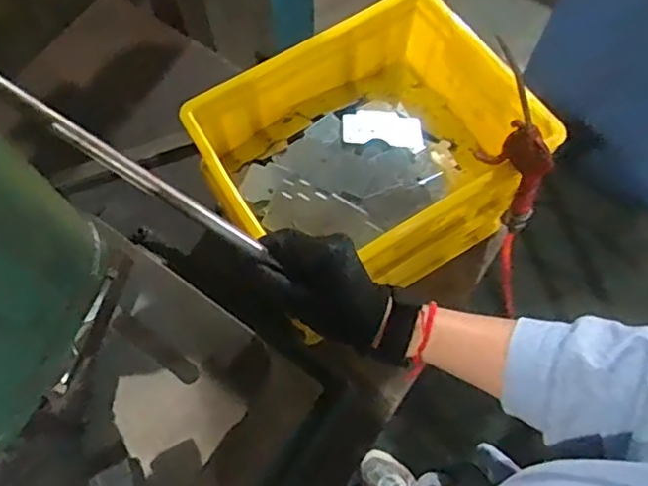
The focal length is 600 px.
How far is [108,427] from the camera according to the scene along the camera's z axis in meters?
0.491

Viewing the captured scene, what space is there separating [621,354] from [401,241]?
0.289 meters

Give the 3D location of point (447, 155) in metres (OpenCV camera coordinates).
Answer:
(0.151, -0.109, 0.751)

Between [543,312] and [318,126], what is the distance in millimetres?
1128

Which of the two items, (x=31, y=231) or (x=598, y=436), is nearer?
(x=31, y=231)

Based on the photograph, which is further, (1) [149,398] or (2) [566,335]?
(1) [149,398]

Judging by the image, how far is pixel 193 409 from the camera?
49.6 centimetres

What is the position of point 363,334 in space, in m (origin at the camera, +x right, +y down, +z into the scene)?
(0.029, 0.070, 0.475)

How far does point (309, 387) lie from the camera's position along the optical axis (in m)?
0.737

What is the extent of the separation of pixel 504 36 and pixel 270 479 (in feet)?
6.055

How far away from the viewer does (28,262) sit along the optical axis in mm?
214

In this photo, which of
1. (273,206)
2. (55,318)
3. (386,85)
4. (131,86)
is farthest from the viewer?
(131,86)

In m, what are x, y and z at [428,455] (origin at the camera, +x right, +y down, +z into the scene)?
(0.223, 0.463, 1.373)

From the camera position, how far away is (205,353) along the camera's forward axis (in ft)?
1.685

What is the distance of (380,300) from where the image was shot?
481 millimetres

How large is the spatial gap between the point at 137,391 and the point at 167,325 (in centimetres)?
5.9

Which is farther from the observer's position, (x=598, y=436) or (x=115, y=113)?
(x=115, y=113)

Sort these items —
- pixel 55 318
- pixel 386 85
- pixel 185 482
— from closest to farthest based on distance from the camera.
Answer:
pixel 55 318 → pixel 185 482 → pixel 386 85

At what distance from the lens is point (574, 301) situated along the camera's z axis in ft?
5.313

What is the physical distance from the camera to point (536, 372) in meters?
0.451

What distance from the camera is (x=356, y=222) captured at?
0.681 metres

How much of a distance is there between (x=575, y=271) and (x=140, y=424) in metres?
1.547

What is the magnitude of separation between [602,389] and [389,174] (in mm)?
351
